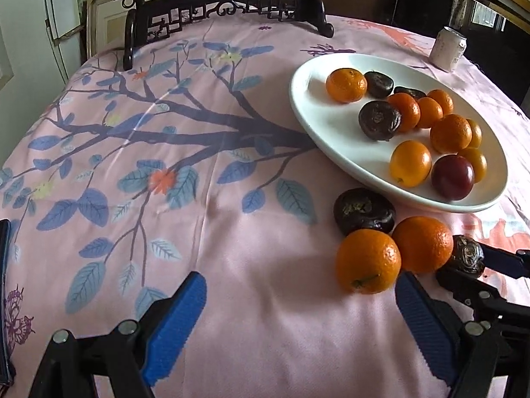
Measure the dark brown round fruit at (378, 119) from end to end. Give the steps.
Physical span ≈ 3.9 cm
Opposite edges: (360, 110), (397, 129)
Apparent span = √((397 - 360)² + (129 - 110)²) = 42 px
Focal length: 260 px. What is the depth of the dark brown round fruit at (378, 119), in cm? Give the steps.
Depth = focal length × physical span / apparent span = 260 × 3.9 / 42 = 24.1 cm
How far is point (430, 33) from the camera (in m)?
1.93
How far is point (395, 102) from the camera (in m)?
0.24
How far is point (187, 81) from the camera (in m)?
0.29
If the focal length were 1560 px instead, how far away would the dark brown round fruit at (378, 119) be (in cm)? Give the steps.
Depth = focal length × physical span / apparent span = 1560 × 3.9 / 42 = 144.9 cm
